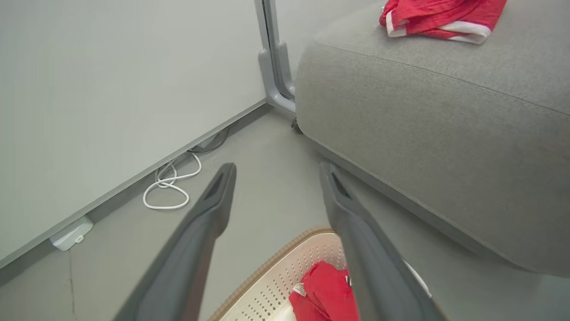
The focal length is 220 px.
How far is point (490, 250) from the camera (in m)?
0.33
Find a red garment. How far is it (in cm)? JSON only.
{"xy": [327, 303], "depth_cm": 32.1}
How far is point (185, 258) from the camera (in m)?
0.06
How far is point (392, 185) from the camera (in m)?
0.41
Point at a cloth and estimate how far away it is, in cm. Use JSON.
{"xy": [460, 20], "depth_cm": 28.6}
